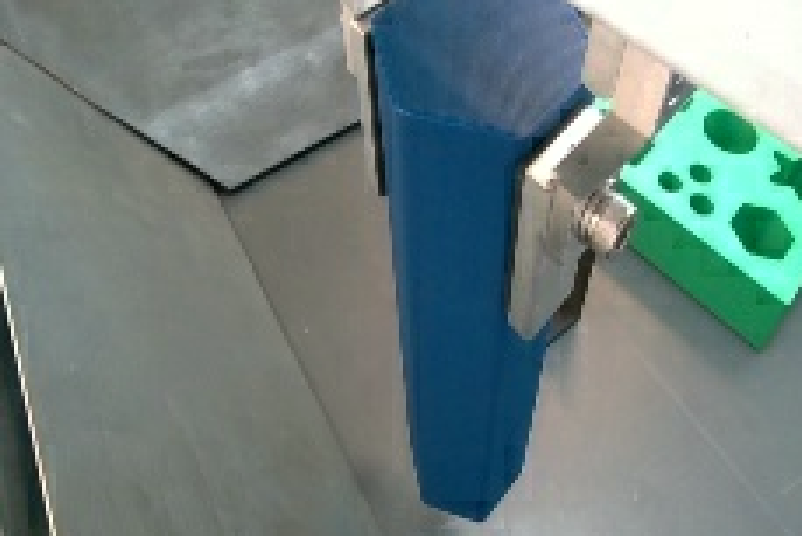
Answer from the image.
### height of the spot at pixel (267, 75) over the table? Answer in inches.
2 in

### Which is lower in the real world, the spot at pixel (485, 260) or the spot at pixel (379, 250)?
the spot at pixel (379, 250)

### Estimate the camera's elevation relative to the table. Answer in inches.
15 in

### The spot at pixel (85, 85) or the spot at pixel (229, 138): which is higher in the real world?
the spot at pixel (85, 85)

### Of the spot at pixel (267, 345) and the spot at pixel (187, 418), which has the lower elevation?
the spot at pixel (267, 345)

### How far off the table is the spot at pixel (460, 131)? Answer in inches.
13 in

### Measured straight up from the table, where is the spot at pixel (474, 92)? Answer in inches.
13 in

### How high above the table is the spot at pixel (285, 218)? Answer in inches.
0 in

